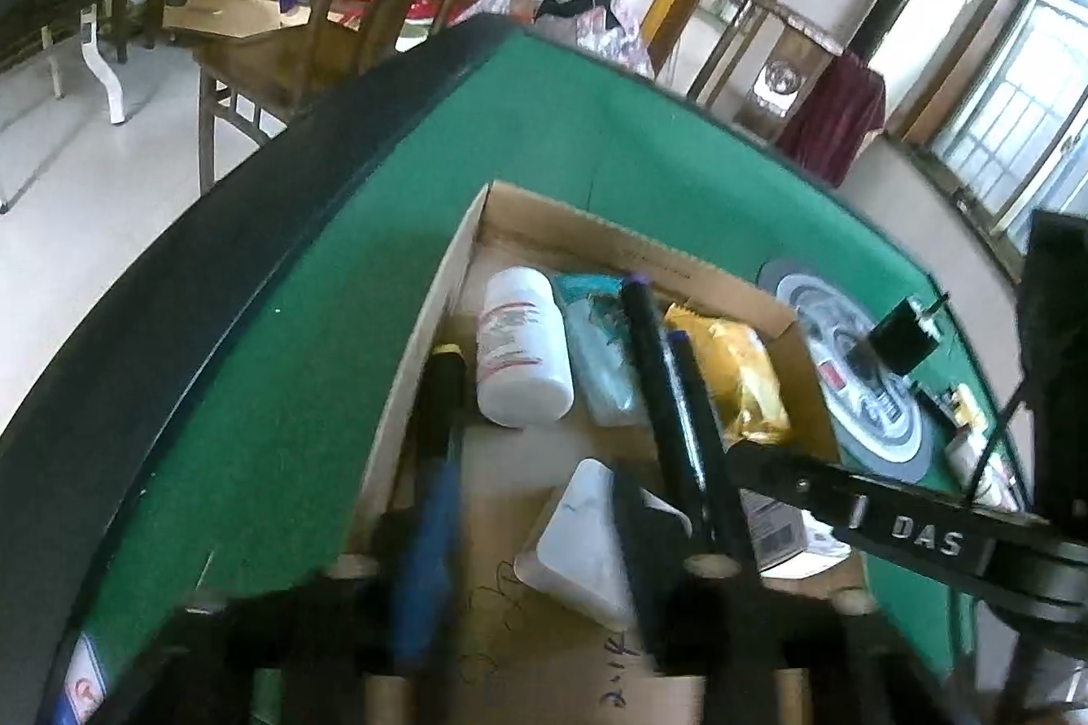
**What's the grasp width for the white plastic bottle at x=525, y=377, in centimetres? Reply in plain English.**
I'd estimate 3.1cm.

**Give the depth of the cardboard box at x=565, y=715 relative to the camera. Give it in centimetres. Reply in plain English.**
Around 12.2cm.

